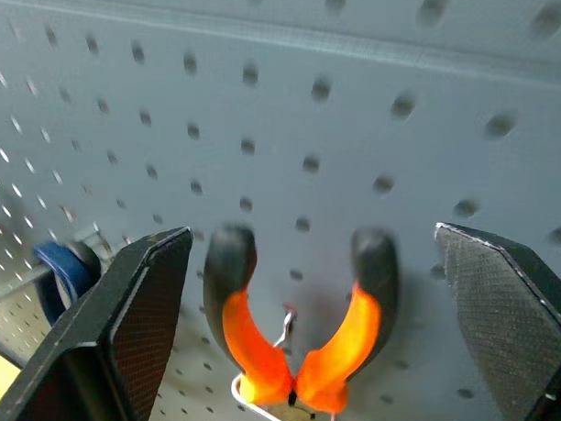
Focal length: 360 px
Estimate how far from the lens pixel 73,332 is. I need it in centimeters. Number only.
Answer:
5.8
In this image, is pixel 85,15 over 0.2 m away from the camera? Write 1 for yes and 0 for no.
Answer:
0
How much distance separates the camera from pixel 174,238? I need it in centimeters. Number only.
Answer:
8.7
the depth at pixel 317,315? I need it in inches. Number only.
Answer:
6.0
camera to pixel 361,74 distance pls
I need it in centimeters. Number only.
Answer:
10.0
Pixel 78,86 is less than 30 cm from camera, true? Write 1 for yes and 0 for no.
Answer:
1
